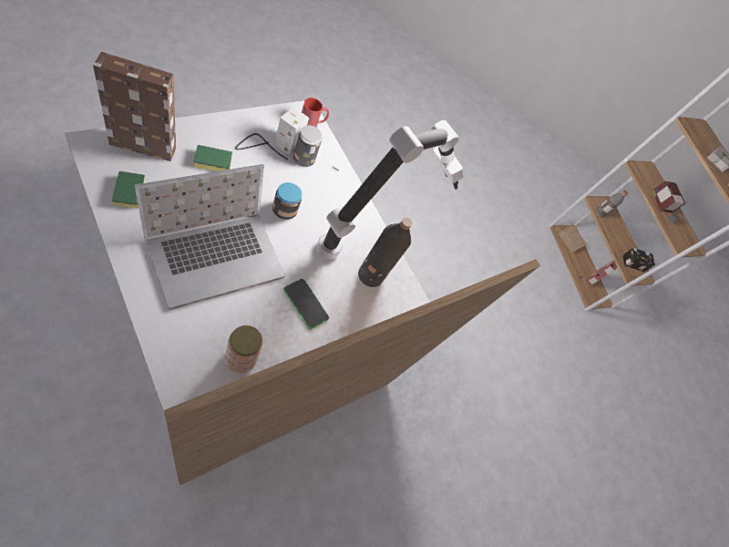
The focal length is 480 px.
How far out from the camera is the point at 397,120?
111.69 inches

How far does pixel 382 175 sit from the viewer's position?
126.1 cm

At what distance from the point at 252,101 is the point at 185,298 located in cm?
159.2

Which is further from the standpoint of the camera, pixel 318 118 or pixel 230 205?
pixel 318 118

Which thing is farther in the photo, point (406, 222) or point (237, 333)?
point (406, 222)

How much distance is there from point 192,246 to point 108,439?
78.5cm

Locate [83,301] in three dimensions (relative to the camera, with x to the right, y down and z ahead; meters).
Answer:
(-1.067, 0.106, 1.817)

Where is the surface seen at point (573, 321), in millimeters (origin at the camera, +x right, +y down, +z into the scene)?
(1104, 253, 2526)

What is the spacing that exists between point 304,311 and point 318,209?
382mm

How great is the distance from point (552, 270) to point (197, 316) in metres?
2.021

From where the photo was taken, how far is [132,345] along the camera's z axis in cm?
179.8

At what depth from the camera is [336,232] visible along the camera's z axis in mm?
1390

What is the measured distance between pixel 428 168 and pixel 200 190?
168.4 centimetres

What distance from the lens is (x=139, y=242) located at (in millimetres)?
1356

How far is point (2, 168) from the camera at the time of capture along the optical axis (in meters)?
1.962

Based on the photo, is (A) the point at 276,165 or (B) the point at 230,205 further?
(A) the point at 276,165

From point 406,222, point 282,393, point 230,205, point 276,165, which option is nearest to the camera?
point 282,393

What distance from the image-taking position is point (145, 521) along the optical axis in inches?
61.28

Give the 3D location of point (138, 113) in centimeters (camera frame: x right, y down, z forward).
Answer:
(-63.9, -45.1, 135.0)

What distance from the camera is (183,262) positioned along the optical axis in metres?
1.355

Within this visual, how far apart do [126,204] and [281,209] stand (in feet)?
1.452

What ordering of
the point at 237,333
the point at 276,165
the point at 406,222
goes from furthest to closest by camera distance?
1. the point at 276,165
2. the point at 406,222
3. the point at 237,333

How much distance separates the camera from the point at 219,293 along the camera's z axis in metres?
1.346
